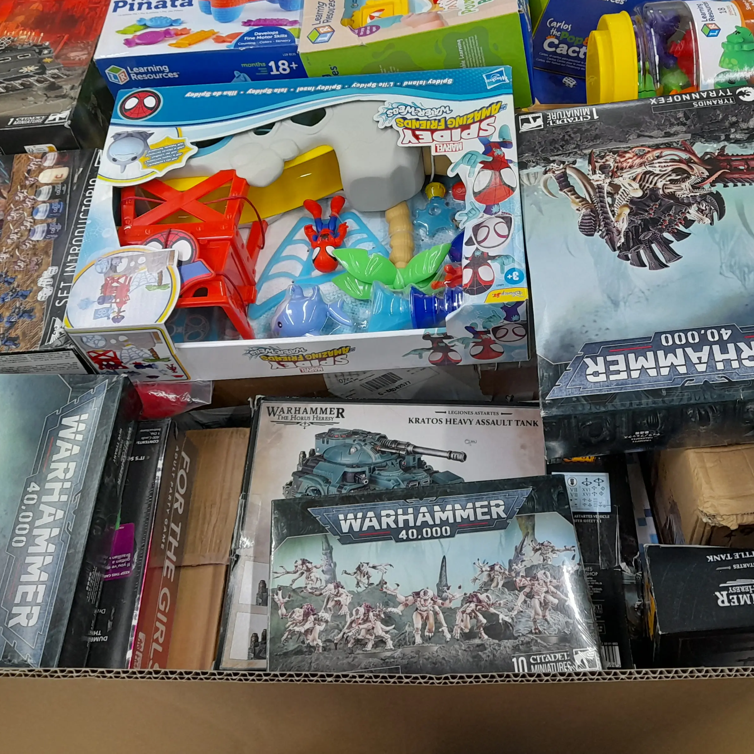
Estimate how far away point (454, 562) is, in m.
0.646
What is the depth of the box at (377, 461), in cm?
73.3
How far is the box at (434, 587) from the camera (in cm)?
66.6
